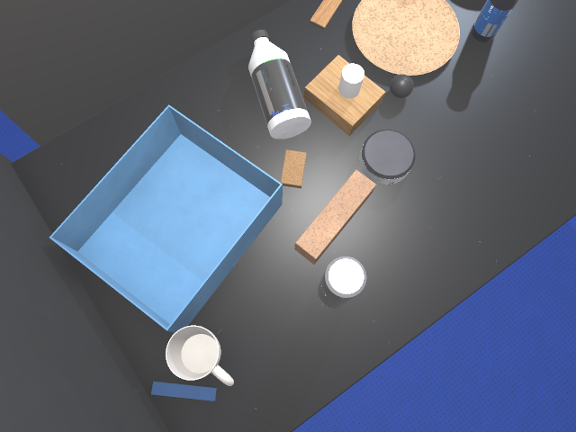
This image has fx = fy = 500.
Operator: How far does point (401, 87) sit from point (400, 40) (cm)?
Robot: 11.8
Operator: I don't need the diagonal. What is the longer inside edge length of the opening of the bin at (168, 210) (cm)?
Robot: 24.7
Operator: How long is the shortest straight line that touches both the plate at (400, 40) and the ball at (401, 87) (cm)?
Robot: 0.5
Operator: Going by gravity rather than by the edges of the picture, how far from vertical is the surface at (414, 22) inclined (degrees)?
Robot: 90
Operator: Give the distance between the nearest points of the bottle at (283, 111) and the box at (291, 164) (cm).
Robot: 2.3
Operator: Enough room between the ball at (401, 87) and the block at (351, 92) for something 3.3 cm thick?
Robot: No
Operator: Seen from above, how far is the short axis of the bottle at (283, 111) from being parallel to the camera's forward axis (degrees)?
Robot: 73
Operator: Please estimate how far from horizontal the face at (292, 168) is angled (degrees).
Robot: 0
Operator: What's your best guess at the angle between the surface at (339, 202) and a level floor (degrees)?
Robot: 0
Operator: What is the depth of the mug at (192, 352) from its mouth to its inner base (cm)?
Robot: 6.9
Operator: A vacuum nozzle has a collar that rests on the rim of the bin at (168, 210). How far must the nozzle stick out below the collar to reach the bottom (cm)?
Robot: 9.2
